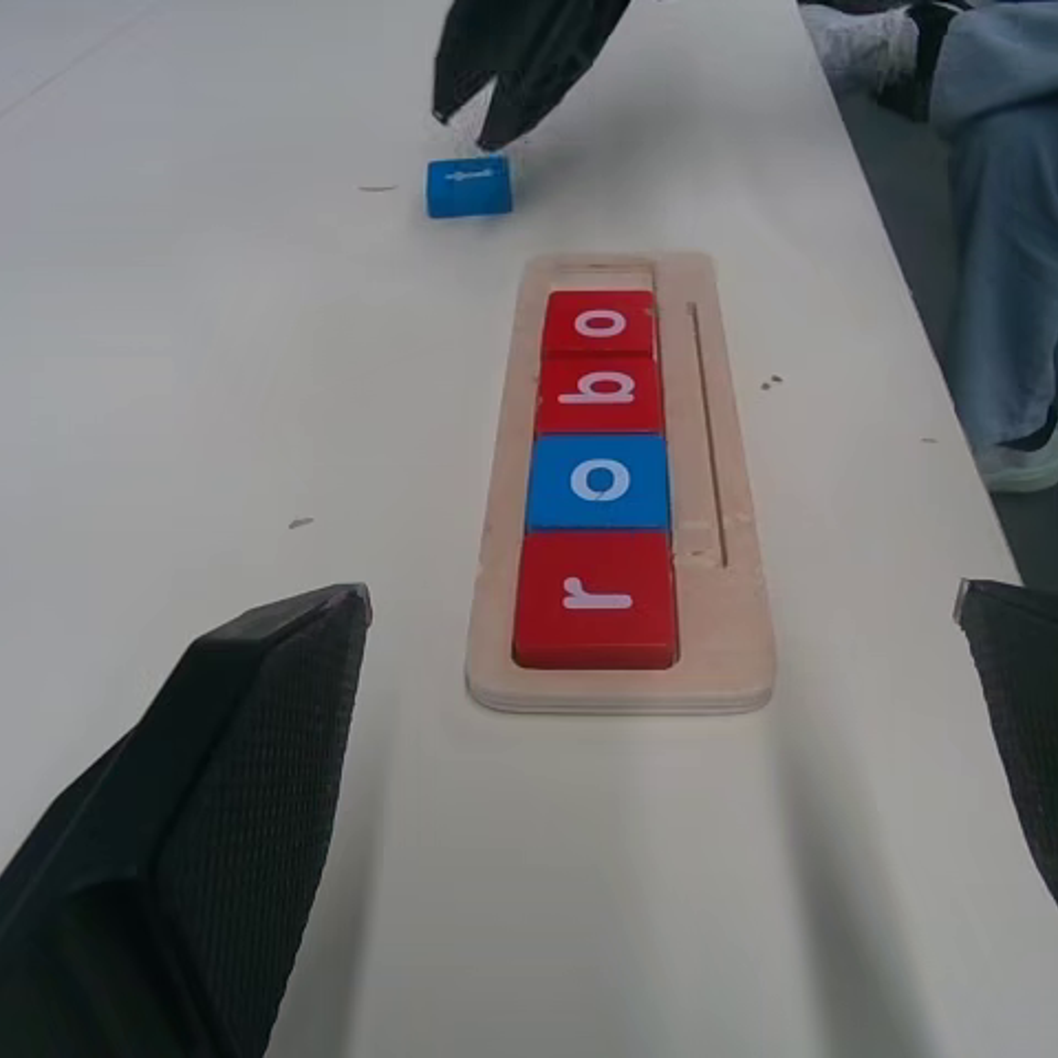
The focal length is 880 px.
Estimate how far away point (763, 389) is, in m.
0.24
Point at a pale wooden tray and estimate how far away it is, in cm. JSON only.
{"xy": [737, 627], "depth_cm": 17.6}
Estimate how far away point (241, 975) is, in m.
0.07
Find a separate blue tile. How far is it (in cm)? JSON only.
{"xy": [466, 186], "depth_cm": 31.2}
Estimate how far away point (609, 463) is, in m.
0.20
